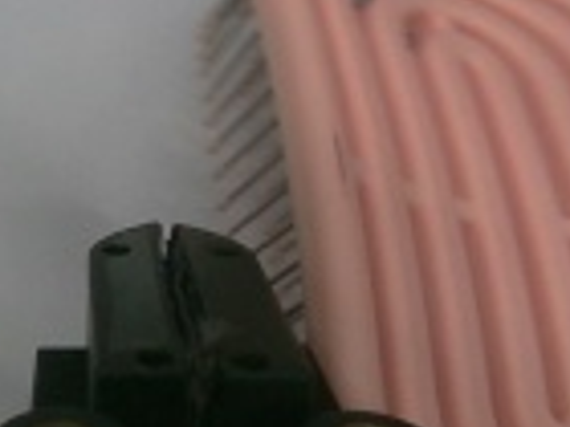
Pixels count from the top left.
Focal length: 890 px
please estimate depth for the point at (71, 111)
(in inches)
5.9
is the camera less than 2 in away from the point at (156, 400)
no
What's the depth of the point at (429, 172) in this frame? (in inches)
4.9
